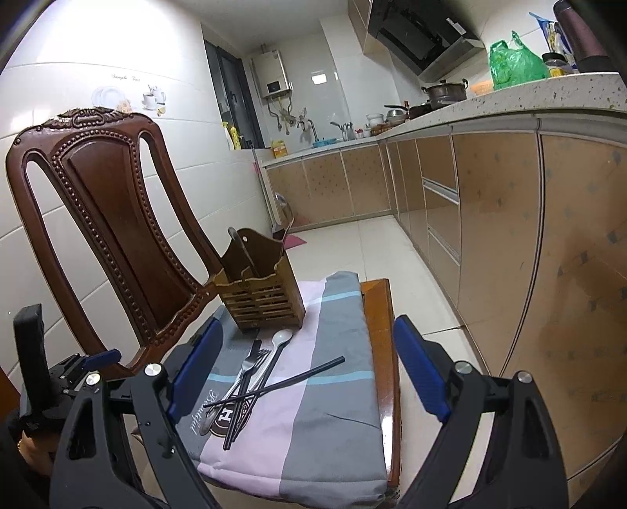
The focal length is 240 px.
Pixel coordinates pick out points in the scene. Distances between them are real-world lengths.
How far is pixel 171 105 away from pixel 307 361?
1.398 metres

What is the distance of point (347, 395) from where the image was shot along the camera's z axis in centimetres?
27.5

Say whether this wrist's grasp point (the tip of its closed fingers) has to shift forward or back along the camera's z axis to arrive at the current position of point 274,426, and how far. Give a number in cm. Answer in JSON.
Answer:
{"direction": "forward", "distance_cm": 12.5}

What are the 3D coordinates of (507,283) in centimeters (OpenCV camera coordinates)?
(48.0, 7.0, 43.8)

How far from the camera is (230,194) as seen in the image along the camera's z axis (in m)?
1.569

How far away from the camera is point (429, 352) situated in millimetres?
87

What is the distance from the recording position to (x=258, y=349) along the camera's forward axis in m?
0.424

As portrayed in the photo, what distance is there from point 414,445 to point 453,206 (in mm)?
774

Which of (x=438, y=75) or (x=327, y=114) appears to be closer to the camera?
(x=438, y=75)

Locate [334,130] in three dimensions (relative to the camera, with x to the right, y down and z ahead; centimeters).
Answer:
(26.7, -140.0, 244.2)

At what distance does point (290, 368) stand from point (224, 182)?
1.439 m

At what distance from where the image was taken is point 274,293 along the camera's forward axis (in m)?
0.429

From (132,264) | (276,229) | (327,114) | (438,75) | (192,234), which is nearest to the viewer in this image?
(132,264)

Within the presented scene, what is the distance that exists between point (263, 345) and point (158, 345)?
0.205 metres

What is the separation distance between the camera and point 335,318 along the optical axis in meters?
0.440

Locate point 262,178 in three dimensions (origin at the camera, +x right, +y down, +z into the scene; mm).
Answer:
(-446, -720, 2157)

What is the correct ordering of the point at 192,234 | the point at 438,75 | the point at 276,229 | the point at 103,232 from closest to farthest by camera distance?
the point at 103,232, the point at 192,234, the point at 438,75, the point at 276,229

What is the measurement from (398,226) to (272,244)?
176.8 centimetres

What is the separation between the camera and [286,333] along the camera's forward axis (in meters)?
0.433

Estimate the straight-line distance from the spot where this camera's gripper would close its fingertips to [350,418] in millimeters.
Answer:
199

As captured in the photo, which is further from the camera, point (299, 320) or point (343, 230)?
point (343, 230)

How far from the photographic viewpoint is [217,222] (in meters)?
1.372

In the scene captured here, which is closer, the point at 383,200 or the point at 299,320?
the point at 299,320

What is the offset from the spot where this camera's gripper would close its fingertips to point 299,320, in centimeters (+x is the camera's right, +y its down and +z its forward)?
(-2.2, 8.8, 32.0)

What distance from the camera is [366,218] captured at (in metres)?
2.381

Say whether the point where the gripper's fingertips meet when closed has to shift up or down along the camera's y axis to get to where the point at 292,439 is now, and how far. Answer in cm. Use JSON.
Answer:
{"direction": "down", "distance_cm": 18.9}

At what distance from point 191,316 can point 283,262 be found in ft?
0.779
